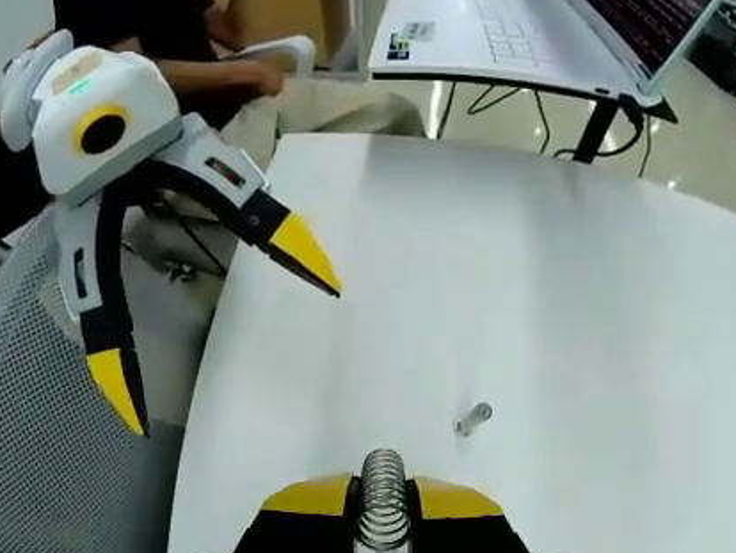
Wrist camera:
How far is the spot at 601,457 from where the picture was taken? about 0.233 m
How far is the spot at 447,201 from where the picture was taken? about 0.368 m
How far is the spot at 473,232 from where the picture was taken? about 0.348 m
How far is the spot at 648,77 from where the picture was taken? about 0.221 m
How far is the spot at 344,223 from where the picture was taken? about 0.359 m
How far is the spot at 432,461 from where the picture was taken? about 0.245 m
